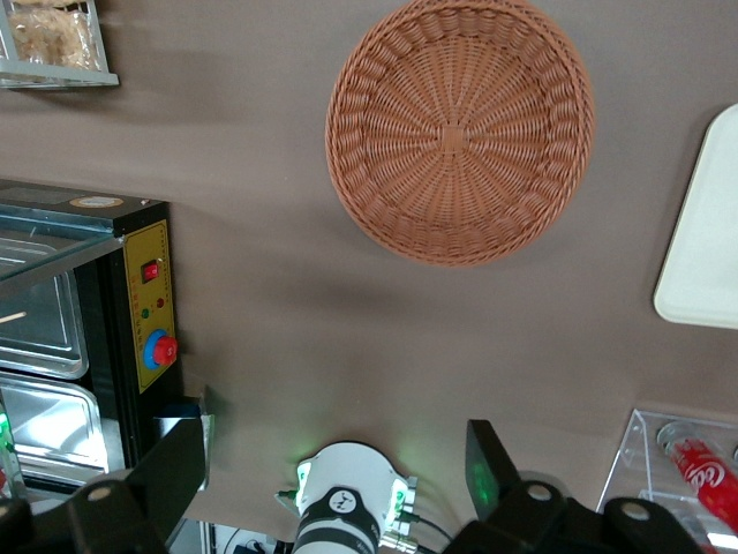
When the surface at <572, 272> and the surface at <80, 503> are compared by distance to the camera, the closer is the surface at <80, 503>.
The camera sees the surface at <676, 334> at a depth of 59.3 cm.
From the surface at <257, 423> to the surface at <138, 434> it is 18.3 cm.
